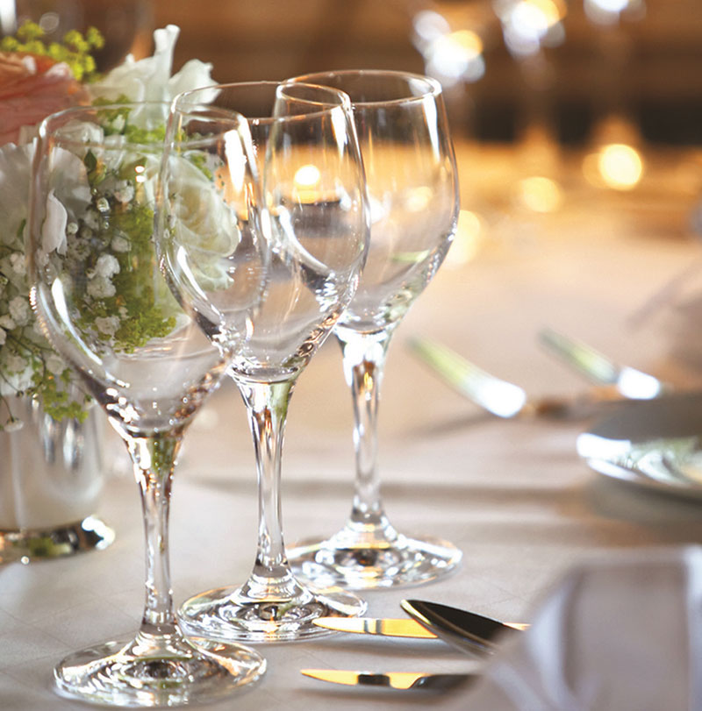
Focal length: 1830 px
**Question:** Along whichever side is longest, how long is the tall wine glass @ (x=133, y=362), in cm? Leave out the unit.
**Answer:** 20.3

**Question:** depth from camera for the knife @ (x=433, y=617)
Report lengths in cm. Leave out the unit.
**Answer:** 64.9

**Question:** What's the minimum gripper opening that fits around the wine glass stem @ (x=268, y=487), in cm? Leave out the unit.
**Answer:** 0.8

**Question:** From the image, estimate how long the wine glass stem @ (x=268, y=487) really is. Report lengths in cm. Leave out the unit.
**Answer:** 8.1

